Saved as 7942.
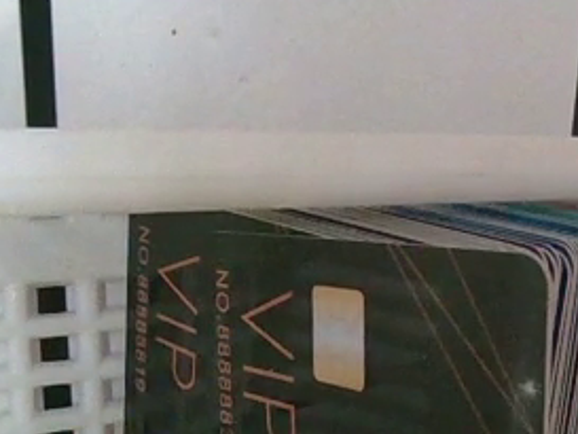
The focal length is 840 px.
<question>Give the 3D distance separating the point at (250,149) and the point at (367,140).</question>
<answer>The Euclidean distance from the point at (250,149) to the point at (367,140) measures 0.015 m.</answer>
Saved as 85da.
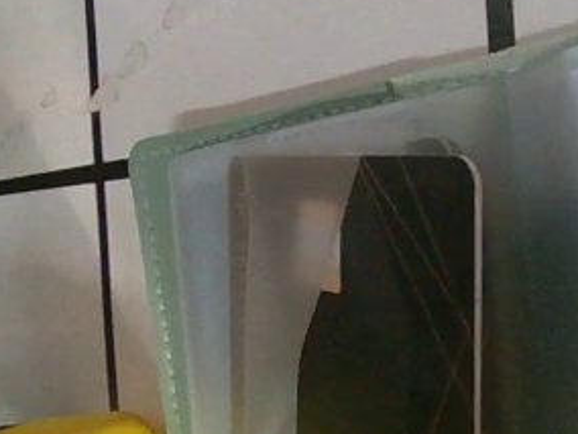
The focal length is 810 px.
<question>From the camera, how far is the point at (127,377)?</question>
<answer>Measured from the camera, the point at (127,377) is 0.168 m away.</answer>
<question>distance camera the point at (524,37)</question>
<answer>The distance from the camera to the point at (524,37) is 0.096 m.</answer>
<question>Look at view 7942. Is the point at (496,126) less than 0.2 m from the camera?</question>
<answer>yes</answer>
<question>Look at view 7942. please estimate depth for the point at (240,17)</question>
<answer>The point at (240,17) is at a depth of 0.133 m.</answer>
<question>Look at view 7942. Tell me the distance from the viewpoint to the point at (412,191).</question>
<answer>The point at (412,191) is at a depth of 0.102 m.</answer>
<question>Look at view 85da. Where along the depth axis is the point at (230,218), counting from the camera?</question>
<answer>The range from the camera to the point at (230,218) is 0.133 m.</answer>
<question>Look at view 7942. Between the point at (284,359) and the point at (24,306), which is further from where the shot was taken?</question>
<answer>Comparing the point at (24,306) with the point at (284,359), the object at greater depth is the point at (24,306).</answer>
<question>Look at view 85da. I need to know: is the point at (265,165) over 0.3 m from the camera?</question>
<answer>no</answer>
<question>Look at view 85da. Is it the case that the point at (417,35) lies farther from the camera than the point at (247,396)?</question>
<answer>no</answer>
